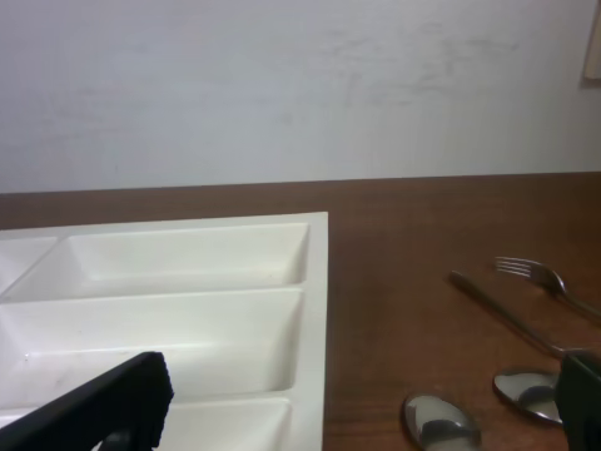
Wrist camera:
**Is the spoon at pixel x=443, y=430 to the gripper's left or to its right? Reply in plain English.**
Compared with the jaws, the spoon at pixel x=443, y=430 is off to the right.

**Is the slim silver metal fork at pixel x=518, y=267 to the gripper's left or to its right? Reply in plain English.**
Compared with the jaws, the slim silver metal fork at pixel x=518, y=267 is off to the right.

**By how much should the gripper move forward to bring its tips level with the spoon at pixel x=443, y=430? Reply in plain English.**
The axial distance from the jaws to the spoon at pixel x=443, y=430 is 11.3 cm.

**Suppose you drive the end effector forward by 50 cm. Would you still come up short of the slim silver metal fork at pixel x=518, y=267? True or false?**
false

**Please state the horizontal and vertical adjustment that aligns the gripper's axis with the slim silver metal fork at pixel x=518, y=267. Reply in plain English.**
The alignment correction needed for the slim silver metal fork at pixel x=518, y=267 in the gripper's own frame is 16.2 cm to the right and 14.1 cm down.

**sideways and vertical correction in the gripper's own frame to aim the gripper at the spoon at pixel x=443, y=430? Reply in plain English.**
To center the spoon at pixel x=443, y=430 on the tool axis, the gripper moves 5.5 cm to the right and 16.1 cm down.

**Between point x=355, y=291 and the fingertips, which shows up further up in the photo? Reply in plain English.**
Point x=355, y=291 is further up in the photo.

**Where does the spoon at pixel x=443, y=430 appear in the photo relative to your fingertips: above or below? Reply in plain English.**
The spoon at pixel x=443, y=430 appears below the fingertips in the photo.

